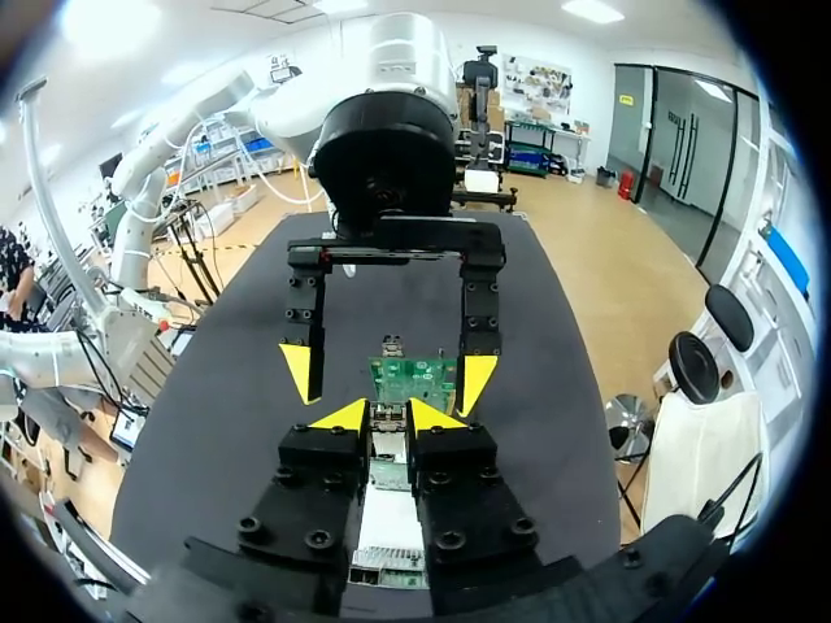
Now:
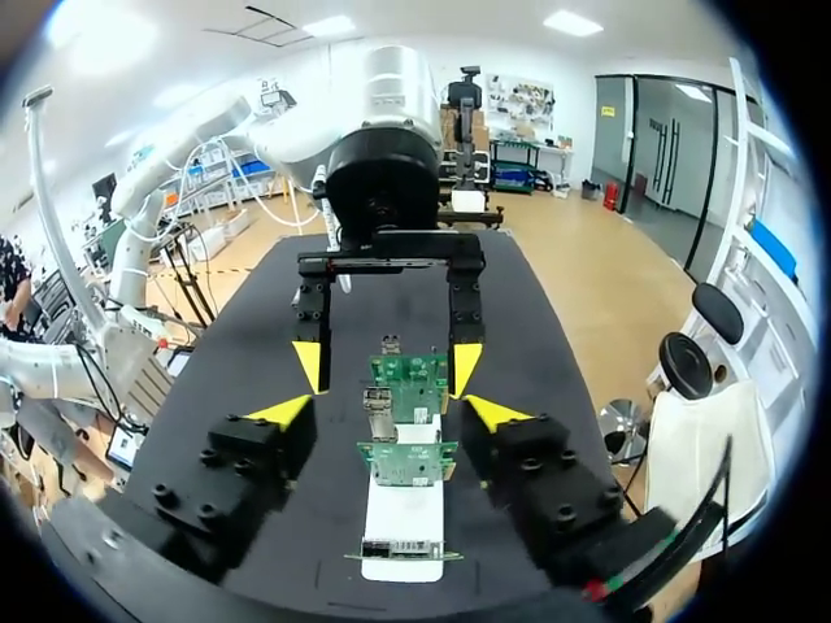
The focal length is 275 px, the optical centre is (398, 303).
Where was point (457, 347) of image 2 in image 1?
[469, 358]
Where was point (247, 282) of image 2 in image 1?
[250, 260]
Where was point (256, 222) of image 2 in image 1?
[264, 198]
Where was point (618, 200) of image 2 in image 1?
[633, 190]
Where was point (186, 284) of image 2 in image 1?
[192, 262]
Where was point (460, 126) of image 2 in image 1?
[475, 105]
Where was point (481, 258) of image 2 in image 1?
[501, 254]
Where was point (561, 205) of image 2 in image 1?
[575, 190]
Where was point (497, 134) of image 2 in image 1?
[513, 115]
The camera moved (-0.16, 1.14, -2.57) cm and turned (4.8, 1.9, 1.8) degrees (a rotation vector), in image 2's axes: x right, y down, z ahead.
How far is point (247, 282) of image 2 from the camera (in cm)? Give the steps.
Same point in image 1: (250, 260)
Lens distortion: too large to triangulate
Depth by eye ≈ 59.9 cm
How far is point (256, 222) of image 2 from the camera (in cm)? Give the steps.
Same point in image 1: (264, 198)
Lens distortion: too large to triangulate
Depth by eye ≈ 318.7 cm
